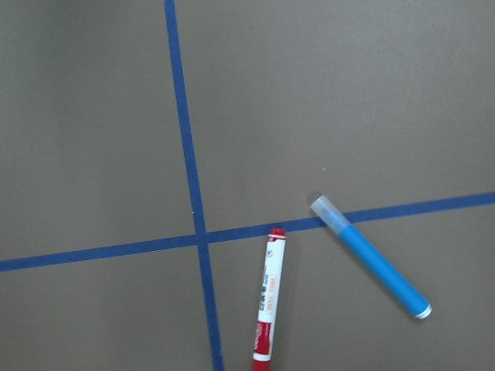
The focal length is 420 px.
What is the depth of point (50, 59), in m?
0.408
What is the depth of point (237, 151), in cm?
38.0
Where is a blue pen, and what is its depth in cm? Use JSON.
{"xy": [322, 206], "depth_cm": 35.9}
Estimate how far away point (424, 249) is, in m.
0.355
